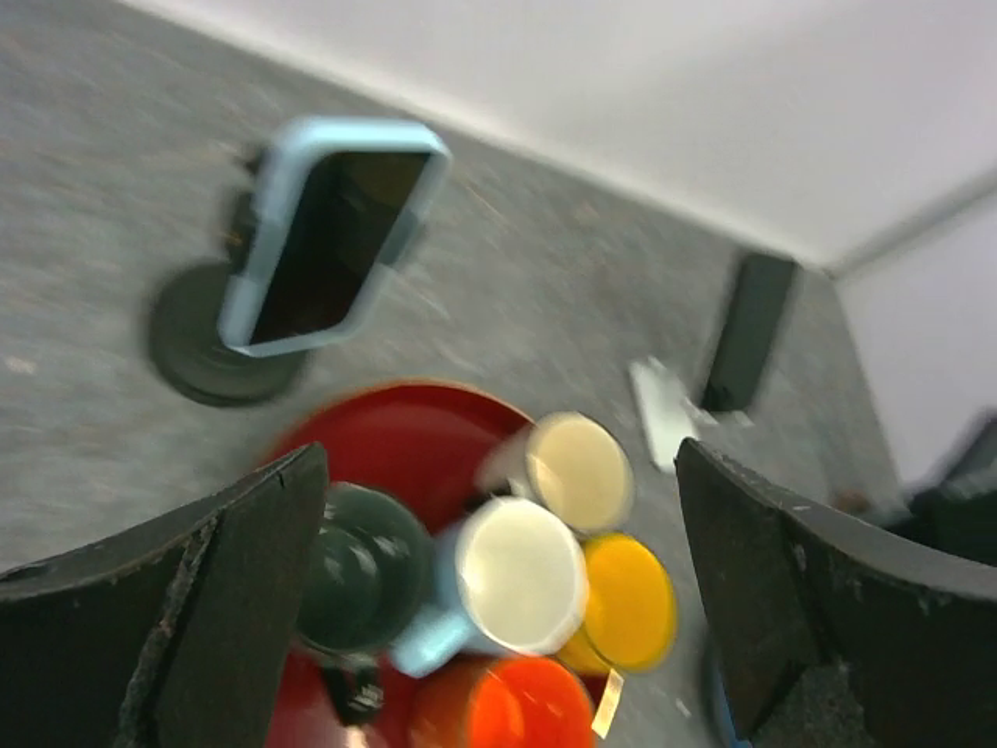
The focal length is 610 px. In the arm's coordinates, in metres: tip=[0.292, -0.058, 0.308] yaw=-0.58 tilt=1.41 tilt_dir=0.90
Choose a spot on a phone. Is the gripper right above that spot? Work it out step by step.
Phone: pixel (348, 187)
Spot straight below the gripper: (270, 612)
Offset right in the picture: about -0.034 m (measured in the arm's xy plane; from this camera angle, the point appears right of the landing spot)
Offset up in the picture: about 0.144 m
Picture right, in the arm's axes = (cos(yaw), sin(yaw)) = (cos(-0.58), sin(-0.58)) = (0.836, -0.548)
Picture up, in the arm's axes = (-sin(yaw), cos(yaw)) = (0.548, 0.836)
Move = offset right * picture right + offset up * picture up = -0.034 * (0.836, -0.548) + 0.144 * (0.548, 0.836) = (0.050, 0.139) m
Goal = tip + move = (0.292, -0.058) + (0.050, 0.139) = (0.342, 0.081) m
Length of the move = sqrt(0.050^2 + 0.139^2) = 0.148 m
Lined up (within 0.02 m)? 0.148 >= 0.02, so no
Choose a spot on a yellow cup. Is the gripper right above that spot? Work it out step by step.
Yellow cup: pixel (628, 630)
Spot straight below the gripper: (270, 612)
Offset right in the picture: about 0.224 m
Offset up in the picture: about -0.005 m
Picture right, in the arm's axes = (cos(yaw), sin(yaw)) = (cos(-0.58), sin(-0.58)) = (0.836, -0.548)
Picture up, in the arm's axes = (-sin(yaw), cos(yaw)) = (0.548, 0.836)
Move = offset right * picture right + offset up * picture up = 0.224 * (0.836, -0.548) + (-0.005) * (0.548, 0.836) = (0.185, -0.127) m
Goal = tip + move = (0.292, -0.058) + (0.185, -0.127) = (0.477, -0.185) m
Length of the move = sqrt(0.185^2 + (-0.127)^2) = 0.224 m
Lined up (within 0.02 m)? 0.224 >= 0.02, so no
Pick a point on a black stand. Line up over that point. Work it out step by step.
Black stand: pixel (192, 359)
Spot straight below the gripper: (270, 612)
Offset right in the picture: about -0.080 m
Offset up in the picture: about 0.146 m
Picture right, in the arm's axes = (cos(yaw), sin(yaw)) = (cos(-0.58), sin(-0.58)) = (0.836, -0.548)
Picture up, in the arm's axes = (-sin(yaw), cos(yaw)) = (0.548, 0.836)
Move = offset right * picture right + offset up * picture up = -0.080 * (0.836, -0.548) + 0.146 * (0.548, 0.836) = (0.013, 0.166) m
Goal = tip + move = (0.292, -0.058) + (0.013, 0.166) = (0.305, 0.108) m
Length of the move = sqrt(0.013^2 + 0.166^2) = 0.167 m
Lined up before moving (within 0.02 m)? 0.167 >= 0.02, so no
